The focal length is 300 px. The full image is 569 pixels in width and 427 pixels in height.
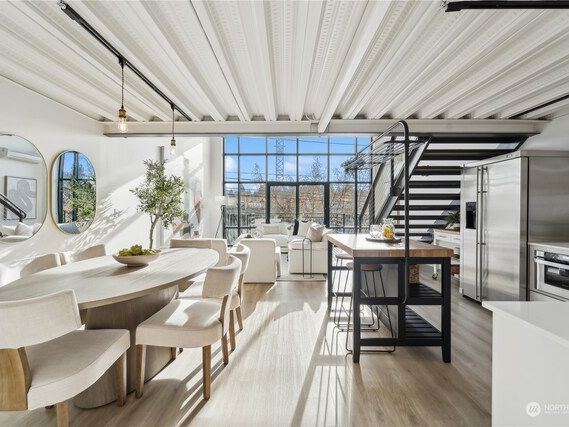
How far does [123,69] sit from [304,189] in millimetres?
7215

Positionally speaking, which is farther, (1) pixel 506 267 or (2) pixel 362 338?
(1) pixel 506 267

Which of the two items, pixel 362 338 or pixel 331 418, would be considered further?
pixel 362 338

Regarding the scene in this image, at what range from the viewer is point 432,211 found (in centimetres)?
587

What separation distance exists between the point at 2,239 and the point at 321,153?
8108 millimetres

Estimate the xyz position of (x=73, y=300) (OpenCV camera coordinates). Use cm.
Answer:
(-95, 39, 132)

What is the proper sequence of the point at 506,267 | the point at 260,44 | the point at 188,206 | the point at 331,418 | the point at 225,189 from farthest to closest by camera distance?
1. the point at 225,189
2. the point at 188,206
3. the point at 506,267
4. the point at 260,44
5. the point at 331,418

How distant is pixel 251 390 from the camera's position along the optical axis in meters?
2.09

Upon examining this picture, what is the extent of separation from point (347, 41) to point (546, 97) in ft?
8.79

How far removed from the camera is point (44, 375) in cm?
139

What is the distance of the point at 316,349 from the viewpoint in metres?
2.70

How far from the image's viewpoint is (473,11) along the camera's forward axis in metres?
2.00

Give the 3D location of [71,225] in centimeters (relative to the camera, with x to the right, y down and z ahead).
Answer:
(-265, 15, 364)

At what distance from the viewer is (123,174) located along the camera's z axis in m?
4.77

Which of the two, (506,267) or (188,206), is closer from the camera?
(506,267)

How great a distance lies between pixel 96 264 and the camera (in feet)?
7.95

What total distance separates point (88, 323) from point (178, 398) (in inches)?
31.9

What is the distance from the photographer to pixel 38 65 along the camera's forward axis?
261 cm

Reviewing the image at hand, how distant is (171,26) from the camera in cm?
216

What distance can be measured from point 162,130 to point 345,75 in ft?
9.69

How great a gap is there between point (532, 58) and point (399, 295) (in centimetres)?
235

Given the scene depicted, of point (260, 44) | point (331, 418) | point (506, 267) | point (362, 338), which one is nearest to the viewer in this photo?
point (331, 418)

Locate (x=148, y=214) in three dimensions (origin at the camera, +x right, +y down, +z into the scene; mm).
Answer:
(-2610, 21, 5630)
